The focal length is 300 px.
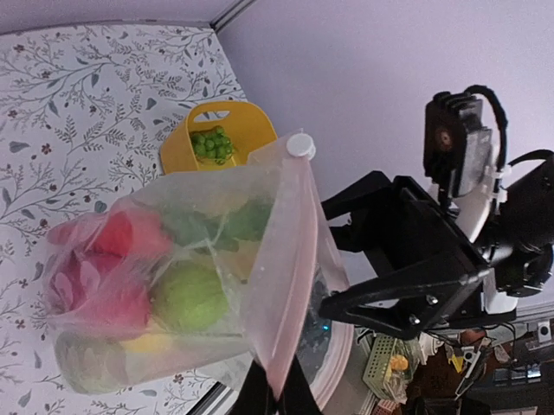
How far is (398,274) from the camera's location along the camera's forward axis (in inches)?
5.50

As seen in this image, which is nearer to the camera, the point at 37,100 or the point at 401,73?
the point at 37,100

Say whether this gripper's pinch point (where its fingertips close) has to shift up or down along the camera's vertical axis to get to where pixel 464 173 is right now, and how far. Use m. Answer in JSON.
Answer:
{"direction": "up", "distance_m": 0.068}

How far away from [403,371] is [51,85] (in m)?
1.199

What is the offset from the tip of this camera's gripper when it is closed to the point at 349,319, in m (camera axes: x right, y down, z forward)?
(0.040, 0.011, 0.054)

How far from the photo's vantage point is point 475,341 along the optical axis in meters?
0.721

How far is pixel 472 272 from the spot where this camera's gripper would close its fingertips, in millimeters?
112

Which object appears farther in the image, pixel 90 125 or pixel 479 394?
pixel 479 394

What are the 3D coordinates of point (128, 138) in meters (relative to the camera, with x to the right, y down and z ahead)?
(-0.246, -0.110, 0.450)

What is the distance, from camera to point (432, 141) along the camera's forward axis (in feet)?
0.483

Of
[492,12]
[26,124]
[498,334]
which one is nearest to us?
[26,124]

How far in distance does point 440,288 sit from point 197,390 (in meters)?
0.457

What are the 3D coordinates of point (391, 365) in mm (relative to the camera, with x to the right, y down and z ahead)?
(377, 519, 800)

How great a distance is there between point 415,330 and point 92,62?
0.584 meters

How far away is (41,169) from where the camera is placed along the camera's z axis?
0.329 m

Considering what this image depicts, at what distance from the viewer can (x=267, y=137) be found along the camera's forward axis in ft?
1.862

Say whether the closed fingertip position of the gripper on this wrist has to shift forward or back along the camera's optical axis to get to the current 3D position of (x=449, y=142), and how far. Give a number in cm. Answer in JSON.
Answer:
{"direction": "forward", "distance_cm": 3.8}

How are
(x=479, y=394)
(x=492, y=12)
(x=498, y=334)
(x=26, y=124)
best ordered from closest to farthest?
(x=26, y=124), (x=492, y=12), (x=498, y=334), (x=479, y=394)

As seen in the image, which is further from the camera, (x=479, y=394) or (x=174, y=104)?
(x=479, y=394)

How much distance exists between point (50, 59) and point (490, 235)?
619 mm

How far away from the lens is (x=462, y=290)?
0.132m

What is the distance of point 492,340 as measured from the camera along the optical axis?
69.4cm

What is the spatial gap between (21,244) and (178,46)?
20.26 inches

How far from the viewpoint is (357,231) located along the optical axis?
20.9cm

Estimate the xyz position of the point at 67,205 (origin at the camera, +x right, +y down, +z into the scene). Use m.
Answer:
(-0.295, 0.002, 0.353)

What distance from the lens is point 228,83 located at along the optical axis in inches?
26.48

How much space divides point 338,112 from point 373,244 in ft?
1.690
